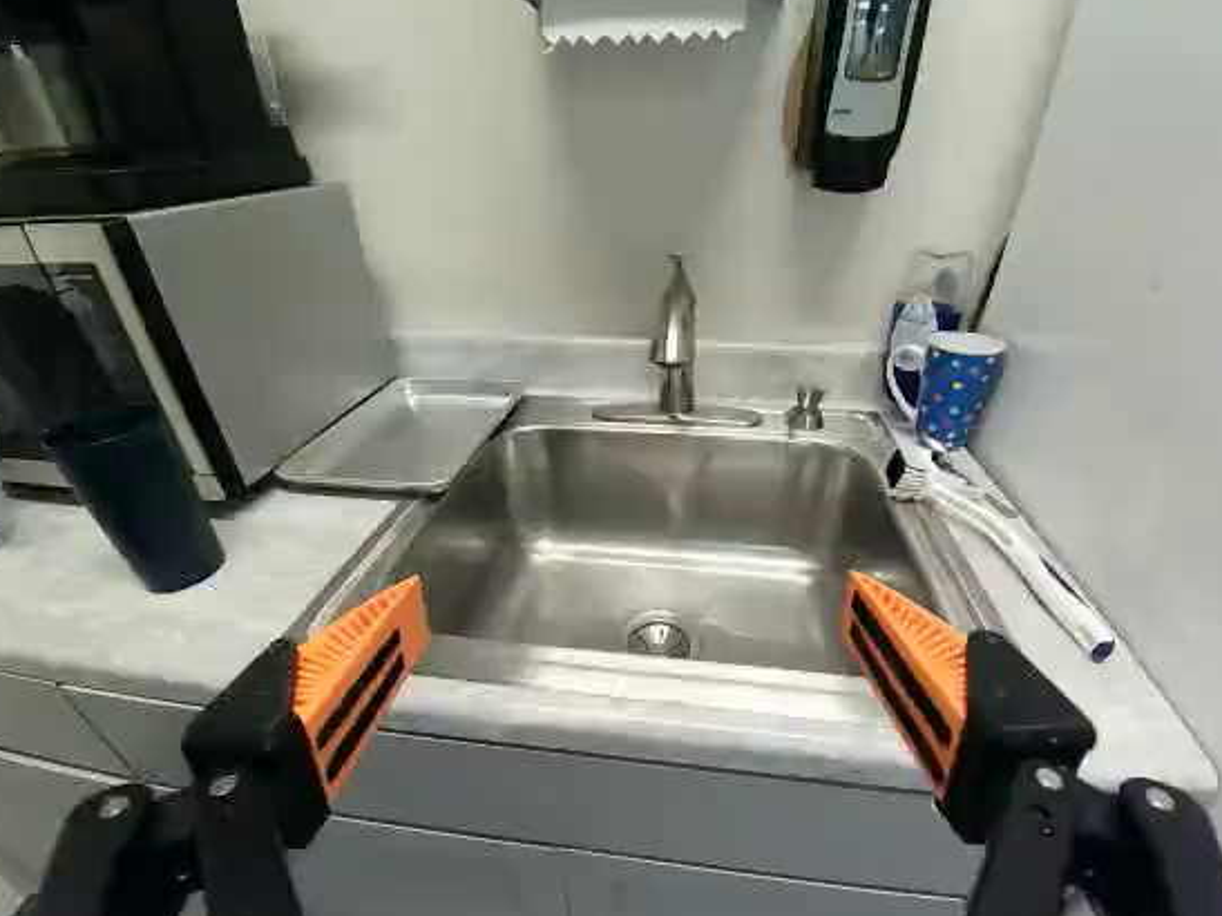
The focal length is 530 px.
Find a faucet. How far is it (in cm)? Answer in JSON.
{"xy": [671, 347], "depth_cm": 56.0}
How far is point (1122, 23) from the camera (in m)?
0.487
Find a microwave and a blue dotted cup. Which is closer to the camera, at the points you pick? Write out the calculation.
Microwave: at (231, 313), depth ≈ 57.2 cm
Blue dotted cup: at (959, 363), depth ≈ 64.8 cm
Compare the depths: 57.2 < 64.8
Closer: microwave
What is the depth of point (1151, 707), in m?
0.389
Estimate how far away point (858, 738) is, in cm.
37.8
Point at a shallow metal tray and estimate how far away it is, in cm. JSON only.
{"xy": [418, 430], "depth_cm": 79.1}
